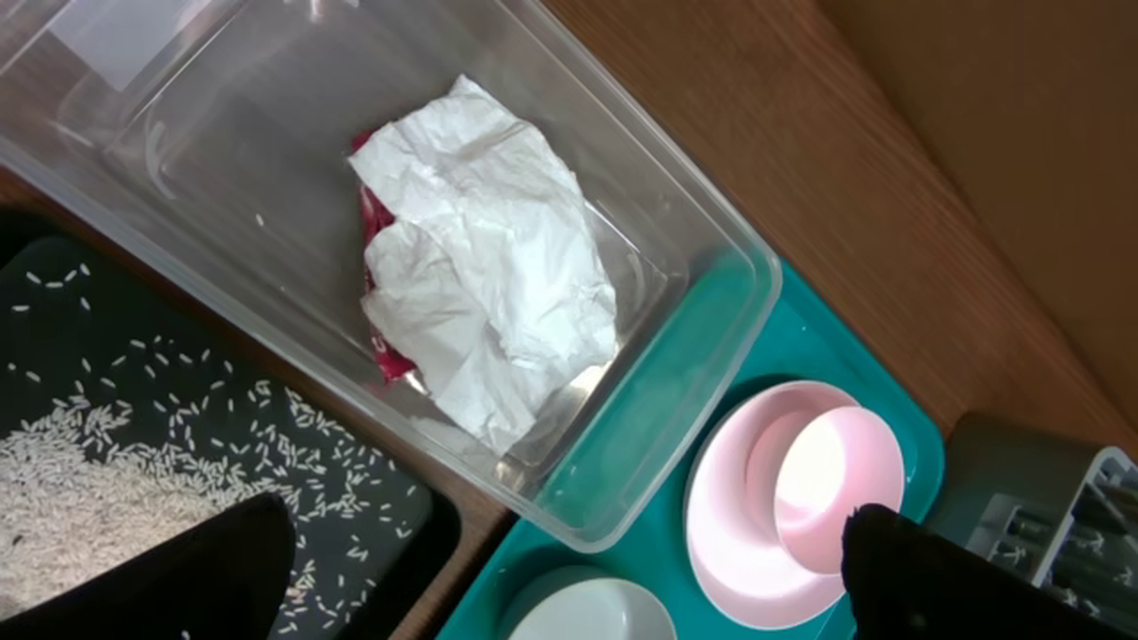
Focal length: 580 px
| real distance the white napkin seen at <491, 301> to the pale pink plate seen at <765, 592> | 0.32 metres. |
| depth reading for the pale pink plate seen at <765, 592> | 0.44 metres. |
| the white napkin depth (from camera) | 0.31 metres. |
| width (the white napkin) | 0.18 metres. |
